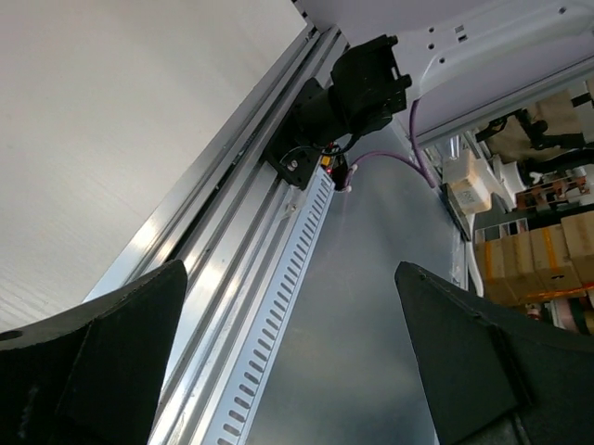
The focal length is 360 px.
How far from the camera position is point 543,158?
3.936ft

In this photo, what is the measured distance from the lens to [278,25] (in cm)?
53.5

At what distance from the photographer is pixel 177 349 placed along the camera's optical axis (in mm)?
282

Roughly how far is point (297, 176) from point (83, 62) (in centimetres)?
24.2

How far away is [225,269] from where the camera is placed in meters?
0.337

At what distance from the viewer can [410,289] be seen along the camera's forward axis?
0.447 feet

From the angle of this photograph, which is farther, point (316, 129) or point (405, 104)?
point (316, 129)

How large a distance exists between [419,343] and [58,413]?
0.106 meters

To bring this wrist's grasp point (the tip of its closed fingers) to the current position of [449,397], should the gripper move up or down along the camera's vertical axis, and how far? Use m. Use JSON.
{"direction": "down", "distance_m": 0.030}

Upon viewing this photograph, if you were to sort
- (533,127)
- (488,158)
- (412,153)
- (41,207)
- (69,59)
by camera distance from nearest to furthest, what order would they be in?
(41,207) → (69,59) → (412,153) → (533,127) → (488,158)

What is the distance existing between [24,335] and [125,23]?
0.350 meters

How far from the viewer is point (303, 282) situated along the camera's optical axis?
0.412m

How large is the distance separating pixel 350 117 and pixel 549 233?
364.3 cm

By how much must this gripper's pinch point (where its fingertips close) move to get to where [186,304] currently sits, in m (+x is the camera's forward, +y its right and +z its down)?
(0.149, -0.091, 0.046)

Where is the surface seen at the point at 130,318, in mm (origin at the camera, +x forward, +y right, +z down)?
(98, -46, 25)

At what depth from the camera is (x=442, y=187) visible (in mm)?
865

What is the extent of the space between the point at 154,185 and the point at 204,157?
0.068 meters

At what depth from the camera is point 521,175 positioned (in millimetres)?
1247

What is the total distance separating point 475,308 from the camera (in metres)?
0.095

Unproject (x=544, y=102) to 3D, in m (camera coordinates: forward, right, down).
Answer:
(1.072, 0.737, -0.371)

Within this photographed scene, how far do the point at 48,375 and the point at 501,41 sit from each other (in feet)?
1.444

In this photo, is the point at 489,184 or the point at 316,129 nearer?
the point at 316,129

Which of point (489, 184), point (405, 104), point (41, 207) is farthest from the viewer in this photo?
point (489, 184)

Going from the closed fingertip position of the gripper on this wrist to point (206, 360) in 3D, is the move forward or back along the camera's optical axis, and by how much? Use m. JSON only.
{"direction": "forward", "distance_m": 0.148}

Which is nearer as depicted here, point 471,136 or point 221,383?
point 221,383

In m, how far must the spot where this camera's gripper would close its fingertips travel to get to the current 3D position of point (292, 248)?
0.263

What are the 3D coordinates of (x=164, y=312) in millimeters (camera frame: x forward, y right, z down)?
(124, -46, 30)
